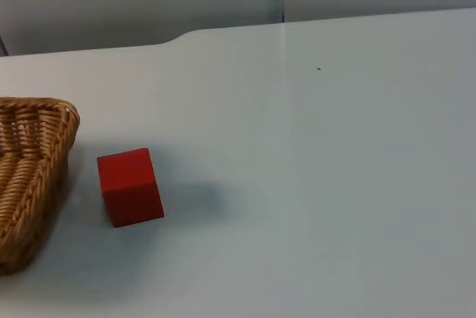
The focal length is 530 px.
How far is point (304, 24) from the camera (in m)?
0.757
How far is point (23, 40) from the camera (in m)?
0.779
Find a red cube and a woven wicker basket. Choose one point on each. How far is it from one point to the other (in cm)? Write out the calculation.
Red cube: pixel (127, 178), depth ~ 48.5 cm
Woven wicker basket: pixel (18, 140), depth ~ 55.7 cm
Difference across the image ~ 13.5 cm
Depth difference = 55.7 - 48.5 = 7.2 cm
Distance = sqrt(difference across the image**2 + depth difference**2) = sqrt(13.5**2 + 7.2**2) = 15.3 cm
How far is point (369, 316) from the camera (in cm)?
42.9
